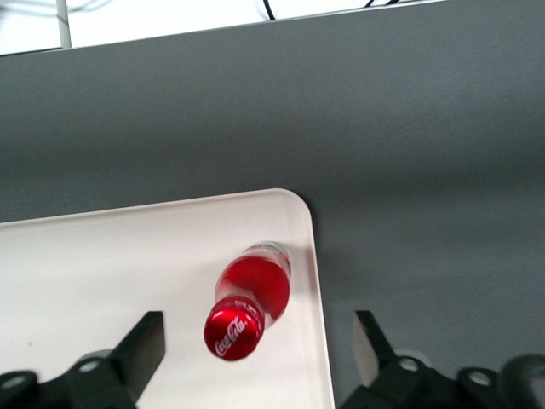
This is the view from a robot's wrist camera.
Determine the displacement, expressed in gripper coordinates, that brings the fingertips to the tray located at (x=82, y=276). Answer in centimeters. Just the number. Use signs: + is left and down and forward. (+19.4, +4.5, +18.0)
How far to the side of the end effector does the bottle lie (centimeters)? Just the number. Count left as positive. +0.5
